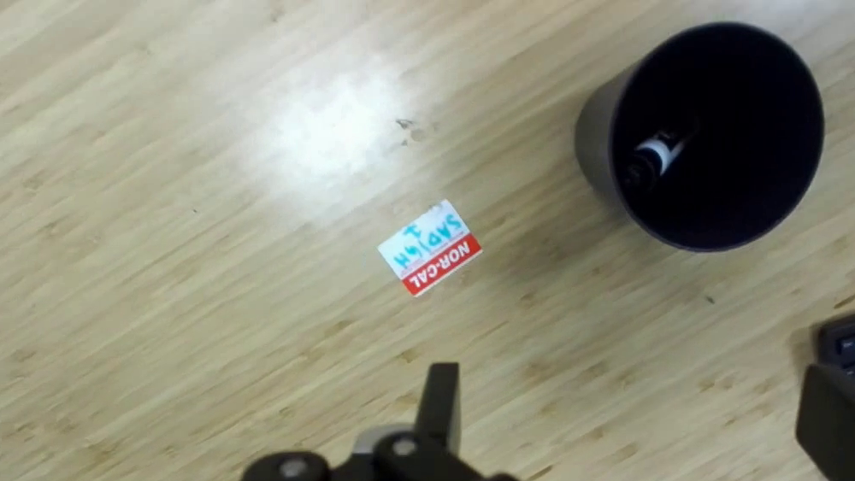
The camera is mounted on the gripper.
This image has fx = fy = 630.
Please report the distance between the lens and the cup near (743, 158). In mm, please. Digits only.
297

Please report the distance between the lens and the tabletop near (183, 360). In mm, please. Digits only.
371

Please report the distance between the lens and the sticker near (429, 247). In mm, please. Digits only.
368

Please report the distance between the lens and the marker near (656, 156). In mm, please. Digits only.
278

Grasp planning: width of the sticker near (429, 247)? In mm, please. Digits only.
52

